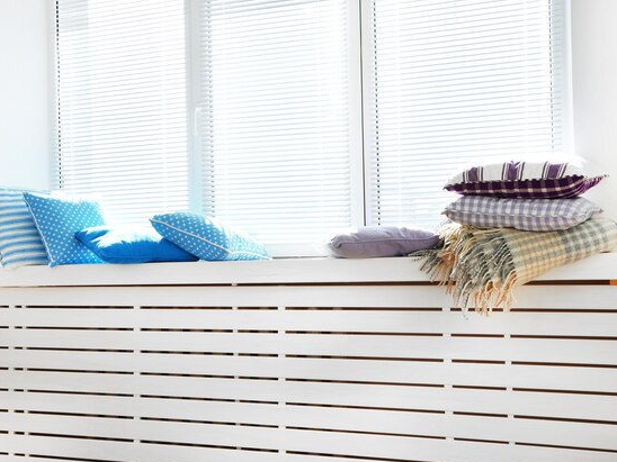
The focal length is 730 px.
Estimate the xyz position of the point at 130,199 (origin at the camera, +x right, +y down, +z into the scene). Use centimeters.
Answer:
(-72, -13, 293)

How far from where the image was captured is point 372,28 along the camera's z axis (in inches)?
105

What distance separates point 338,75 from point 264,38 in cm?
33

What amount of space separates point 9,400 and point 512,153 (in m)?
1.96

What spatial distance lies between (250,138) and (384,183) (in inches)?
21.6

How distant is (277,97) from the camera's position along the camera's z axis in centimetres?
277

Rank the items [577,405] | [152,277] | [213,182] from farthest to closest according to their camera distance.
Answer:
1. [213,182]
2. [152,277]
3. [577,405]

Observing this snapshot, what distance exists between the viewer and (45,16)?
3.01 m

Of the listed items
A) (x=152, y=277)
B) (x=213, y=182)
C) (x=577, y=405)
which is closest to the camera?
(x=577, y=405)

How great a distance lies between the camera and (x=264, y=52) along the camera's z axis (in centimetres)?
279

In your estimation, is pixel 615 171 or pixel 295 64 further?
pixel 295 64

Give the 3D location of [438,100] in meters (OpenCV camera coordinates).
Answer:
(0.46, -0.47, 2.60)

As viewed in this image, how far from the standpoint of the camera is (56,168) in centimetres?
301

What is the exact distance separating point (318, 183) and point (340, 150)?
0.15 metres

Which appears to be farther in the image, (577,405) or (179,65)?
(179,65)

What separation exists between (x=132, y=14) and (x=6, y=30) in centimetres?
49

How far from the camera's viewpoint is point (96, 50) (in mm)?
2982

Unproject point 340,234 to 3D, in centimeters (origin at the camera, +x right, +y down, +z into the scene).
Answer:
(10, 1, 218)

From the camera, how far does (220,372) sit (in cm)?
230

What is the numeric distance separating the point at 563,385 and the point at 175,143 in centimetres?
170

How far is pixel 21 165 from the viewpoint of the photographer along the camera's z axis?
2.81 meters

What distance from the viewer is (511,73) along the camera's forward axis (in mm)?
2513
